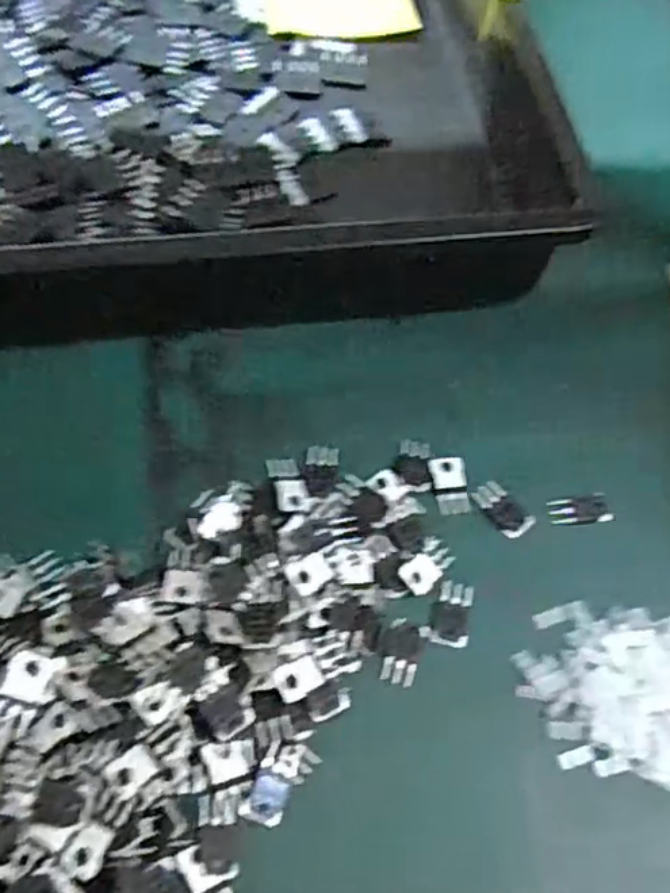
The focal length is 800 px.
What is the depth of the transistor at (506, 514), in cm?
40.2
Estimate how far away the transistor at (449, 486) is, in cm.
40.3
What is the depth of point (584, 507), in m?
0.401
